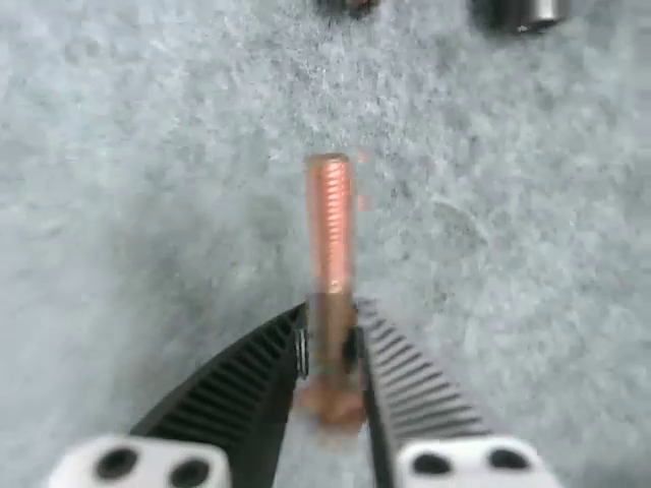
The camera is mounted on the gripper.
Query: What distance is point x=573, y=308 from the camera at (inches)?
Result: 5.7
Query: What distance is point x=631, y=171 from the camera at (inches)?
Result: 5.2
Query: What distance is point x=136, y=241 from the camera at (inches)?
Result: 7.5
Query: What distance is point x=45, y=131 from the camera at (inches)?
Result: 7.5
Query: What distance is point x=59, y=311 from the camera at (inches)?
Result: 8.3
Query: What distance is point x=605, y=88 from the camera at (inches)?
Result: 5.1
